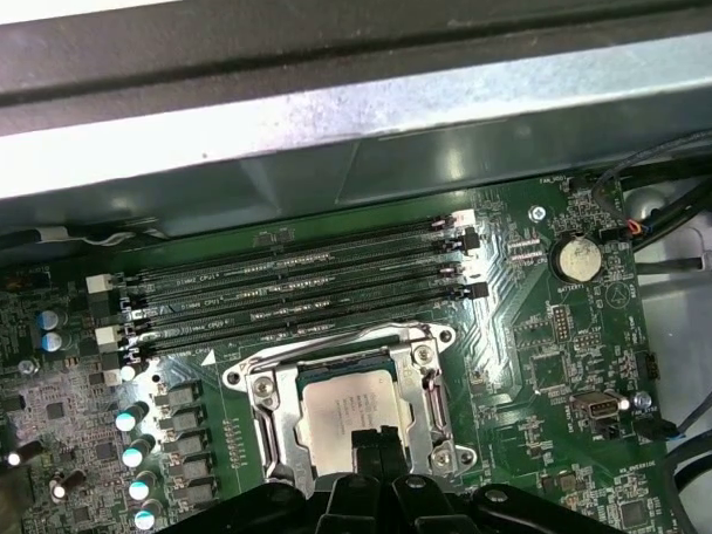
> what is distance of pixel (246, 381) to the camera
19.5 centimetres.
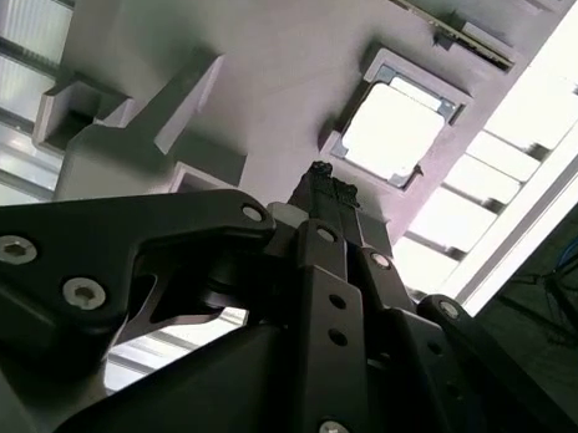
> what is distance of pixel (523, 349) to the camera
145.6 centimetres.
